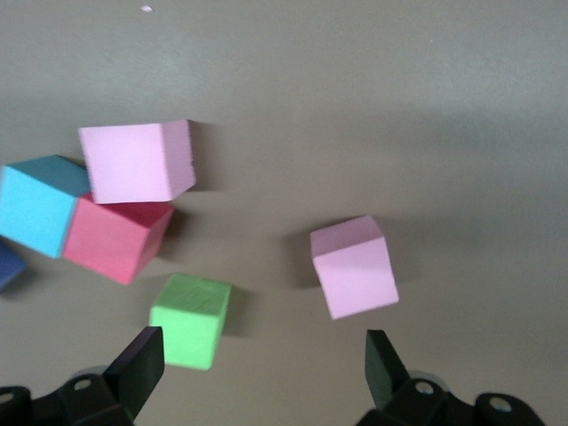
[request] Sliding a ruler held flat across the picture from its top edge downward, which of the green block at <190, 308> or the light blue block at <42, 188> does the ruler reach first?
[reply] the light blue block
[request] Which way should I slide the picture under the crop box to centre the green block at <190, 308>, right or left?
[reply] right
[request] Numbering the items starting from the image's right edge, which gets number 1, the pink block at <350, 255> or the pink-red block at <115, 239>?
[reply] the pink block
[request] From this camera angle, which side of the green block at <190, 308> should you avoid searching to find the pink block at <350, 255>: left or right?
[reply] left
